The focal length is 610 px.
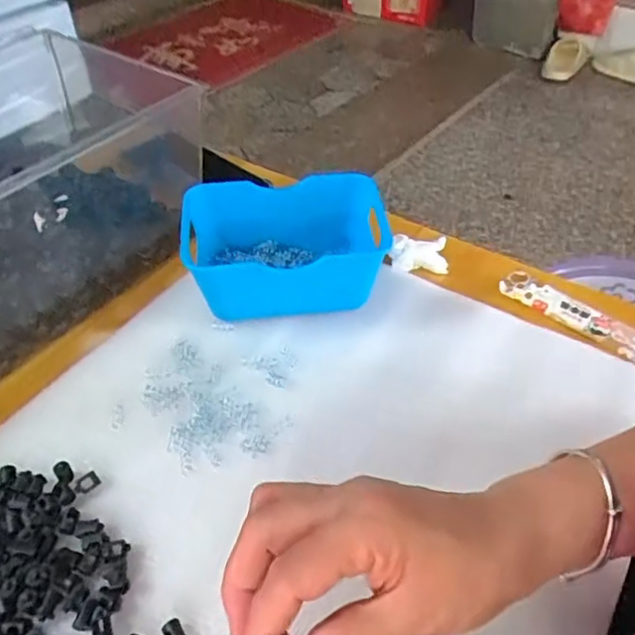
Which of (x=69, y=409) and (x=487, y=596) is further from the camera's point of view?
(x=69, y=409)

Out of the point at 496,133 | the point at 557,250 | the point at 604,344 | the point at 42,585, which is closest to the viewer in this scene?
the point at 42,585

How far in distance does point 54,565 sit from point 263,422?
14.6 cm

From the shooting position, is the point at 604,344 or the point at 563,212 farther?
the point at 563,212

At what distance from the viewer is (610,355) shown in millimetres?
458

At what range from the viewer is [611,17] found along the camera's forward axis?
1746mm

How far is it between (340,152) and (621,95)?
857 mm

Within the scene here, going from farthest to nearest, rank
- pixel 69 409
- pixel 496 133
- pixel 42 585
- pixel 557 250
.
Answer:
pixel 496 133 → pixel 557 250 → pixel 69 409 → pixel 42 585

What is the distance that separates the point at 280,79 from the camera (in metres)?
1.623

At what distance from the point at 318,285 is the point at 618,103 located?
1.636 meters

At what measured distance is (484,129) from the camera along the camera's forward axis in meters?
1.633

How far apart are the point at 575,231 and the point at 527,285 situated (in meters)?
0.943

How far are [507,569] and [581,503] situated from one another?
0.047 m

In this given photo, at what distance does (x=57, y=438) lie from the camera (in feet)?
1.311

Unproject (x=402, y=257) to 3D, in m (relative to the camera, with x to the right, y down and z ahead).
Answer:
(0.073, -0.051, 0.524)

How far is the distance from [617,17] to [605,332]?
1.660 meters

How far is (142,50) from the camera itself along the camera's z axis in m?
1.858

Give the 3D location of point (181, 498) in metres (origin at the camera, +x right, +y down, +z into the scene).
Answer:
(-0.082, 0.110, 0.373)

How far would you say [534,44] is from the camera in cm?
195.0

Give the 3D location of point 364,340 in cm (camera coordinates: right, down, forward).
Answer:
(3.6, 1.7, 46.6)

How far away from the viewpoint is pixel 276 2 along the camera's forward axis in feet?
6.311

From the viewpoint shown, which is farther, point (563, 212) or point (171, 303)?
point (563, 212)

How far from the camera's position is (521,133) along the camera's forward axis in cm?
161.9
